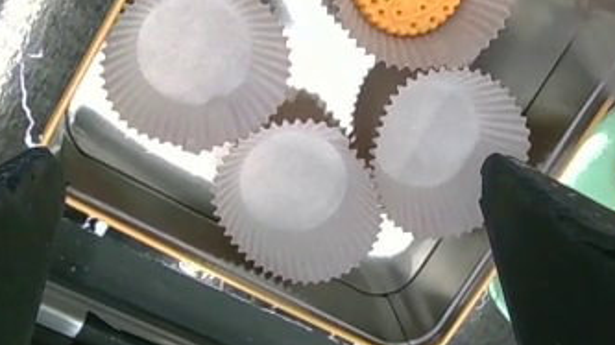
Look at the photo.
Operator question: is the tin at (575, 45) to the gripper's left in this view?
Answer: No.
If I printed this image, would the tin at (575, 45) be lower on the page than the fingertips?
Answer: No.
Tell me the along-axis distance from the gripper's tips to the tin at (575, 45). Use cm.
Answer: 13.8 cm.
